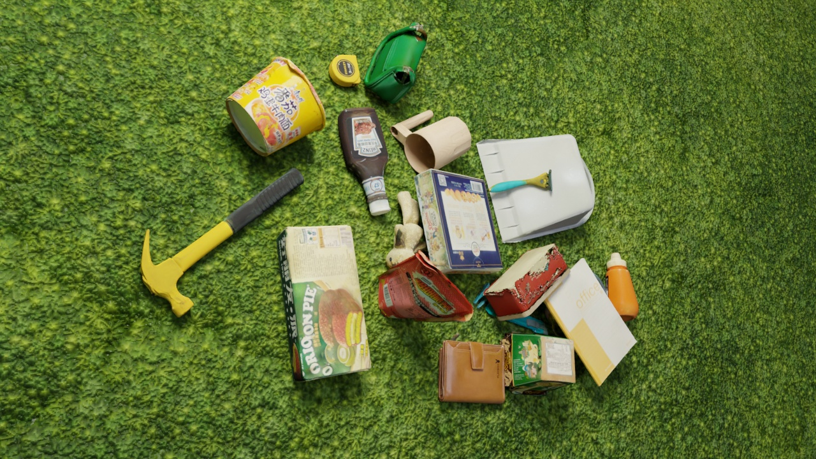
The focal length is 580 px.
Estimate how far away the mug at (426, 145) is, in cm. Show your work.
Opposite edges: (406, 157), (465, 123)
Actual span across the line of sight: about 13.1 cm
Span in the image = sqrt((465 - 406)^2 + (157 - 123)^2) = 68 px
Distance = focal length * actual span / span in the image = 580 * 13.1 / 68 = 111.7 cm
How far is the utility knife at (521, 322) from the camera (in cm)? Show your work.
Opposite edges: (485, 306), (547, 330)
Actual span across the line of sight: about 13.1 cm
Span in the image = sqrt((547 - 485)^2 + (330 - 306)^2) = 66 px
Distance = focal length * actual span / span in the image = 580 * 13.1 / 66 = 115.1 cm
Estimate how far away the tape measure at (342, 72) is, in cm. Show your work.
Opposite edges: (344, 54), (344, 87)
Actual span across the line of sight: about 6.0 cm
Span in the image = 87 - 54 = 33 px
Distance = focal length * actual span / span in the image = 580 * 6.0 / 33 = 105.5 cm
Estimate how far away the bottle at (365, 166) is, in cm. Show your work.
Opposite edges: (354, 108), (380, 215)
Actual span across the line of sight: about 19.9 cm
Span in the image = sqrt((380 - 354)^2 + (215 - 108)^2) = 110 px
Distance = focal length * actual span / span in the image = 580 * 19.9 / 110 = 104.9 cm
